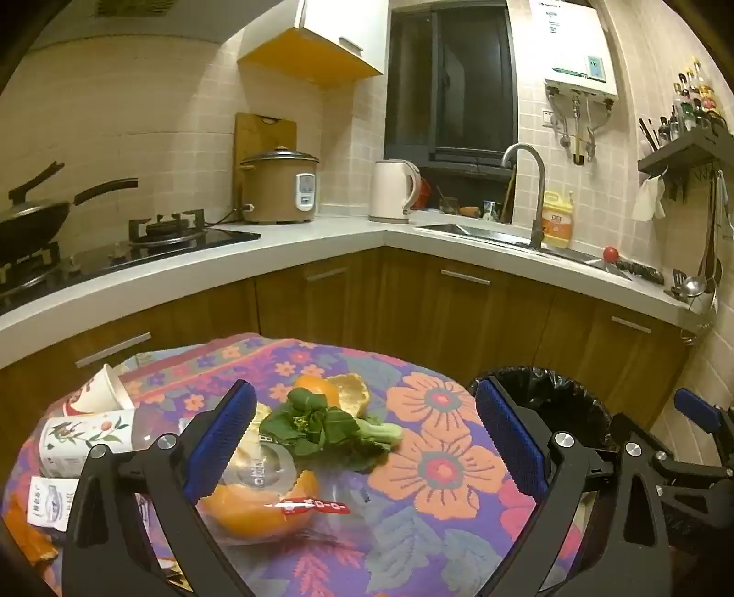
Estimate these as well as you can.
Query: Does point <230, 99> appear deeper in the image than point <496, 498>?
A: Yes B: No
Result: A
Query: Find which of point <284, 172> and point <431, 188> lies farther from the camera.
A: point <431, 188> B: point <284, 172>
Result: A
Query: For this image, is the camera closer to point <248, 276> or not, when compared with point <483, 216>?
A: Yes B: No
Result: A
Query: How far is point <283, 460> from me, looking through this camera?
A: 30.9 cm B: 16.1 cm
Result: B
